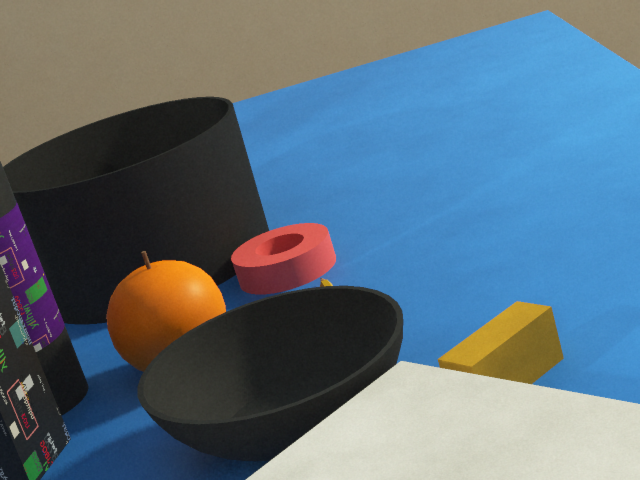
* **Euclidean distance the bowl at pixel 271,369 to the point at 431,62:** 633 millimetres.
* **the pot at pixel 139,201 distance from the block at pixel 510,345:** 295 millimetres.
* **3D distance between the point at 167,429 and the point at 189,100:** 388 millimetres.
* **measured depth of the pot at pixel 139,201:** 756 millimetres.
